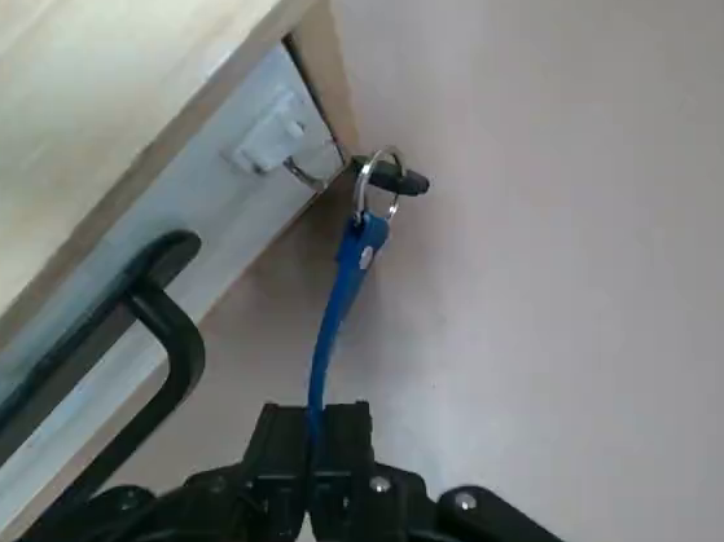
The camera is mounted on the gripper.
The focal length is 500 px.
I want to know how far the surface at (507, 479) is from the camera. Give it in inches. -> 12.0 in
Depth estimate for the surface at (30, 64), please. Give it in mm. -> 94 mm
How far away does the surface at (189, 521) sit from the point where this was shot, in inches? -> 3.5 in
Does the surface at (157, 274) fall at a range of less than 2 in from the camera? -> no
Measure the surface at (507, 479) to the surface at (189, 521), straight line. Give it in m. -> 0.260 m
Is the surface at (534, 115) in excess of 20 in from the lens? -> no
